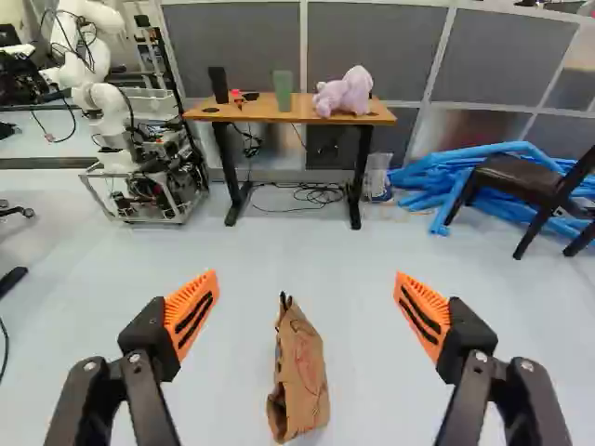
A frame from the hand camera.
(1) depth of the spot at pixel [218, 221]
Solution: roughly 156.0 centimeters
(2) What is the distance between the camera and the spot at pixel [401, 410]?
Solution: roughly 78.6 centimeters
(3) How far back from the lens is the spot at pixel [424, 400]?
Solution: roughly 80.7 centimeters
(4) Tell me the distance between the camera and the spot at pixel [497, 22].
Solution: roughly 107.4 centimeters
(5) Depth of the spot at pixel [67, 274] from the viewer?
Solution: roughly 121.5 centimeters
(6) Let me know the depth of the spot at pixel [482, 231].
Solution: roughly 150.6 centimeters
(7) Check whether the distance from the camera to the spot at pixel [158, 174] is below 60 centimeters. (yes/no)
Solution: no
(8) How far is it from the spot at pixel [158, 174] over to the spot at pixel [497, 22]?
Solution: roughly 190.3 centimeters
